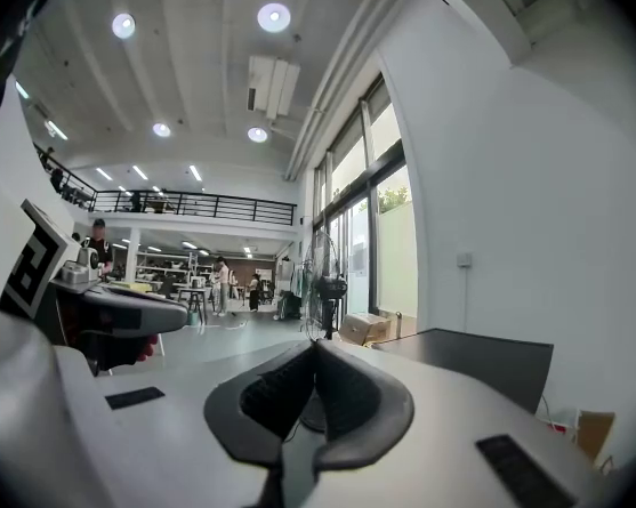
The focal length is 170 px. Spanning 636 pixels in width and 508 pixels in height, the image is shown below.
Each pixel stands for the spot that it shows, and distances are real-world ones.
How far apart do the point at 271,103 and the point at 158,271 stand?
594.7 cm

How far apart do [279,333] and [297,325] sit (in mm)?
708

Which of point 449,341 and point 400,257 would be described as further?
point 400,257

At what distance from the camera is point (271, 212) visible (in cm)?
542.7

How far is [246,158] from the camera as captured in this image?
5.13 meters

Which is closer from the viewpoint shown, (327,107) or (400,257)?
(400,257)

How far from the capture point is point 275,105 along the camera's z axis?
356.0cm

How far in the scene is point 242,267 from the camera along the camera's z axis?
6.01 m

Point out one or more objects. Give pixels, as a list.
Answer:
- lid (472, 361)

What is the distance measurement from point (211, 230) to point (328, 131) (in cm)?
431.0

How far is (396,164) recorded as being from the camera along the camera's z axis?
1978 millimetres

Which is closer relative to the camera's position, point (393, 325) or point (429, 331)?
point (429, 331)

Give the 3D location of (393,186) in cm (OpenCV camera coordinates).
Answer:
(98.6, -87.9, 206.9)

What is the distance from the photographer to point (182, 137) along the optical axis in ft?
14.00

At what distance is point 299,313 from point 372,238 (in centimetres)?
324.9

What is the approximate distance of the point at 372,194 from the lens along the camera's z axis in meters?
2.40

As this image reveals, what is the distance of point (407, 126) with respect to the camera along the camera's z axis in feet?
4.54

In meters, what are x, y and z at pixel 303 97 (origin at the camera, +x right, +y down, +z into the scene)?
(-0.358, -3.931, 3.428)
